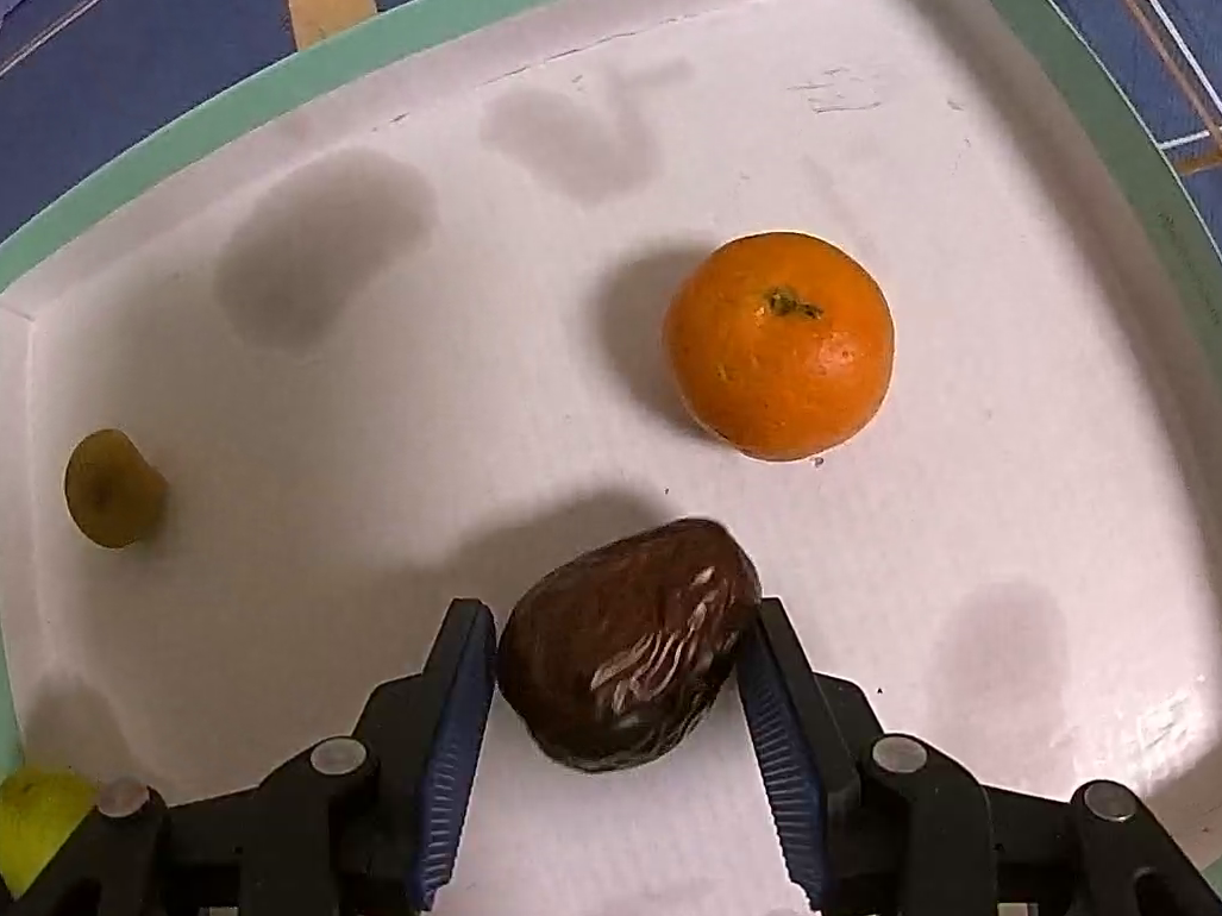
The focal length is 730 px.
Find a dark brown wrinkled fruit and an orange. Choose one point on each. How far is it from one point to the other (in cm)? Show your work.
Dark brown wrinkled fruit: pixel (627, 646), depth ≈ 10.3 cm
Orange: pixel (778, 344), depth ≈ 10.7 cm
Offset in the image plane ≈ 5.0 cm
Depth offset = 10.7 - 10.3 = 0.4 cm
Total distance = √(offset in the image plane² + depth offset²) = √(5.0² + 0.4²) = 5.0 cm
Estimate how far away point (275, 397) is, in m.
0.152
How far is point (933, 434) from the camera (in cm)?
13.1
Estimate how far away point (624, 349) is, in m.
0.143
